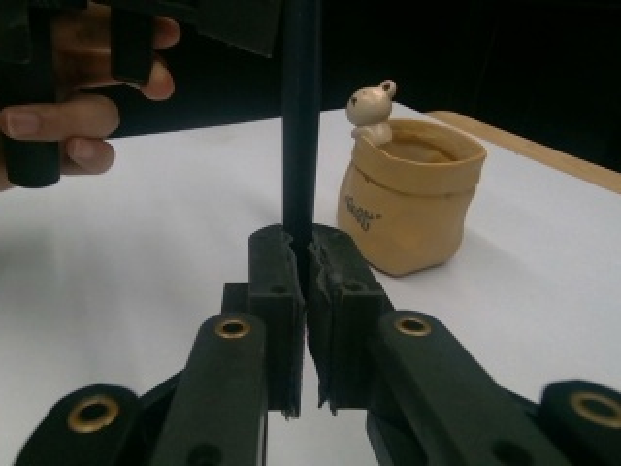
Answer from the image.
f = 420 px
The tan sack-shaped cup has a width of 7.4 cm.
